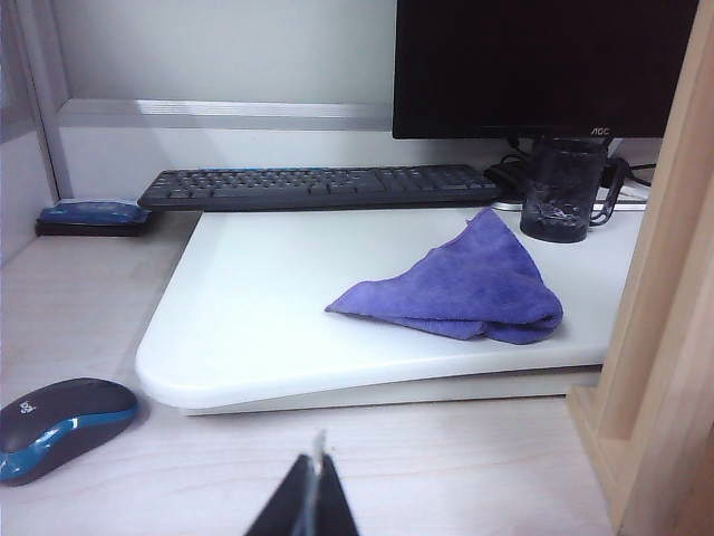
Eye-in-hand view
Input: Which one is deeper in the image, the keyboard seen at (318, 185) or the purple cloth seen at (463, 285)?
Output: The keyboard is further.
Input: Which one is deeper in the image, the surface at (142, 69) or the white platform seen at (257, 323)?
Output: The surface at (142, 69) is further.
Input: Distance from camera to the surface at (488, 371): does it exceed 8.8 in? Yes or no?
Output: Yes
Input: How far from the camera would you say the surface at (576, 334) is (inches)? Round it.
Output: It's 15 in away.
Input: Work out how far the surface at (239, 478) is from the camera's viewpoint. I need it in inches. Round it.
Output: The surface at (239, 478) sits about 13 in away.
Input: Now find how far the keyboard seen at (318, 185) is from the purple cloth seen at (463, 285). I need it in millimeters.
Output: Close to 313 mm.
